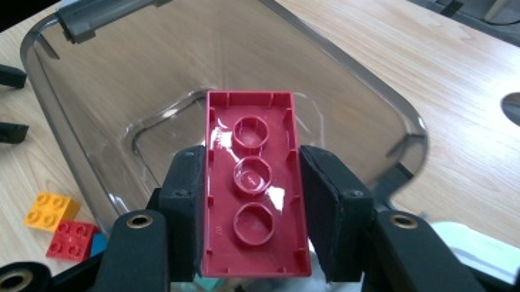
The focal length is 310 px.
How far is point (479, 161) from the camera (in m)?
0.283
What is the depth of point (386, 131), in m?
0.171
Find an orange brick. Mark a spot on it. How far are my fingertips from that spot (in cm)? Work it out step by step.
Where the fingertips would meet: at (251, 176), depth ≈ 11.2 cm
Orange brick: at (54, 207), depth ≈ 26.3 cm
Forward = object depth - fingertip depth = 26.3 - 11.2 = 15.1 cm
Right of the fingertips ≈ -15.6 cm
Down from the fingertips ≈ 3.8 cm
Total distance = √(forward² + right² + down²) = √(15.1² + (-15.6)² + 3.8²) = 22.0 cm
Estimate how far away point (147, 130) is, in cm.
32.4
